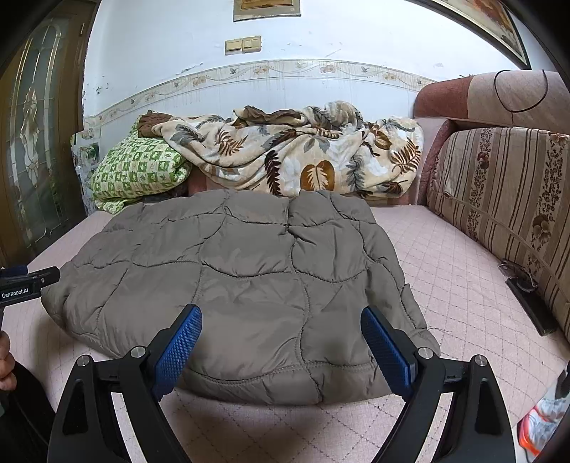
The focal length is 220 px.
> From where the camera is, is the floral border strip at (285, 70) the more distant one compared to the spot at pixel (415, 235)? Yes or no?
Yes.
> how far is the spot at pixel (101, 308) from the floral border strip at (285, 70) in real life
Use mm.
Close to 1047 millimeters.
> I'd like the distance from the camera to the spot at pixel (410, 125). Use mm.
Close to 635 millimeters.
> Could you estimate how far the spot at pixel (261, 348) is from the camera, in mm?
The depth is 143 millimeters.
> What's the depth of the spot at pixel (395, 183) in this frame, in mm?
About 597 millimeters from the camera.
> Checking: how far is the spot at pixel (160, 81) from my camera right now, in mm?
It's roughly 758 millimeters from the lens.
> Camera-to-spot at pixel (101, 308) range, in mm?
It's 157 millimeters away.
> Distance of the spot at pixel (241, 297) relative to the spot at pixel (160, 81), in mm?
roughly 1214 millimeters
